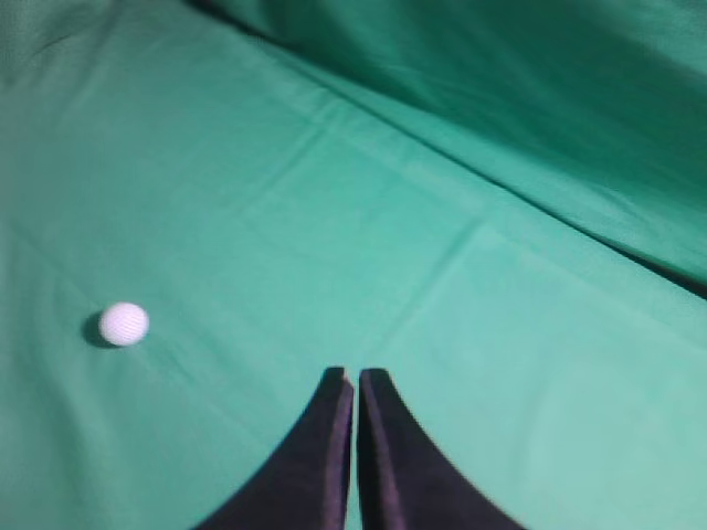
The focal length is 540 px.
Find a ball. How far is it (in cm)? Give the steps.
Position in the image: (124, 325)
Endpoints: (124, 301), (124, 346)
Apparent size = 346 - 301 = 45 px
Actual size ≈ 4.2 cm
Distance from the camera = focal length * actual size / apparent size = 540 * 4.2 / 45 = 50.4 cm
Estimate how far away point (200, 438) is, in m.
0.492
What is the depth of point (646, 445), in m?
0.477
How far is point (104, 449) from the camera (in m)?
0.489
